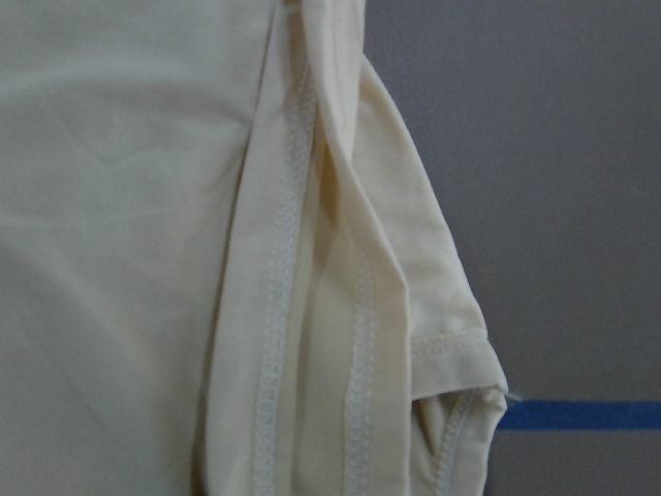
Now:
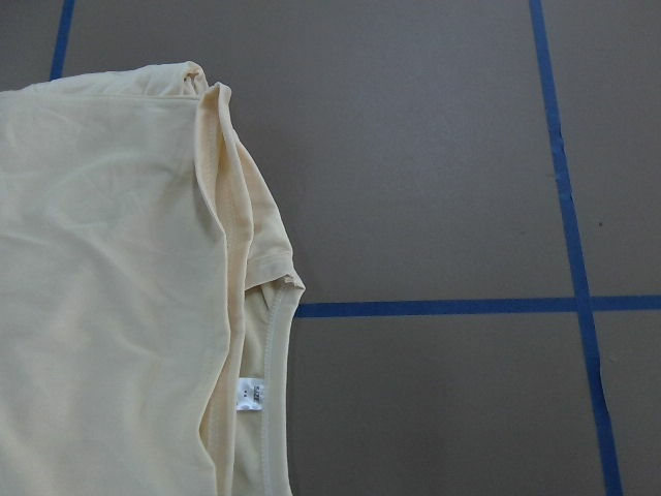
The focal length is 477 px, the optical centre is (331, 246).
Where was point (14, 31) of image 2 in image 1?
out of view
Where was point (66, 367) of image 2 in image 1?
out of view
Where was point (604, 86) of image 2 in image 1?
out of view
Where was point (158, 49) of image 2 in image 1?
out of view
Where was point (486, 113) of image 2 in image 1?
out of view
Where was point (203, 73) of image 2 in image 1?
out of view
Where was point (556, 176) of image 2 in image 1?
out of view
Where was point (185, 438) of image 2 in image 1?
out of view
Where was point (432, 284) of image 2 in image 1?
out of view
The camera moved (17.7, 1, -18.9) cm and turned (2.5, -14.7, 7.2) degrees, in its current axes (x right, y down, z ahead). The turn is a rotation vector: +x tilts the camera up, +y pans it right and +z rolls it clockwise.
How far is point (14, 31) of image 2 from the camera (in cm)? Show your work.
In image 1: out of view, so can't triangulate
Depth ≈ 41.5 cm
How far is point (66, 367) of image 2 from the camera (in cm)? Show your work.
In image 1: out of view, so can't triangulate
Depth ≈ 32.0 cm
